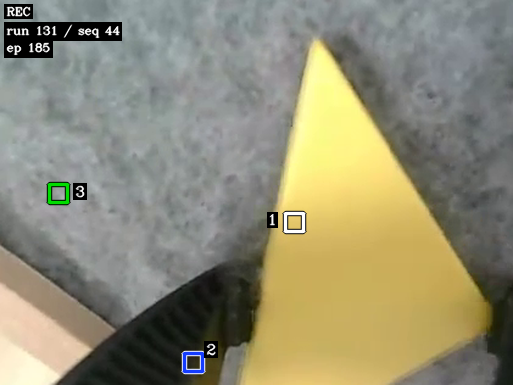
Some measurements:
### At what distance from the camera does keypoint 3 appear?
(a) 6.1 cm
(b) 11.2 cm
b

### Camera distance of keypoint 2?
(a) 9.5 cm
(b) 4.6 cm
a

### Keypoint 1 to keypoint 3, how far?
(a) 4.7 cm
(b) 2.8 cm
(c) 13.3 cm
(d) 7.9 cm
a

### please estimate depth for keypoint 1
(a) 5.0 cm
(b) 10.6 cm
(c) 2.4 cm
b

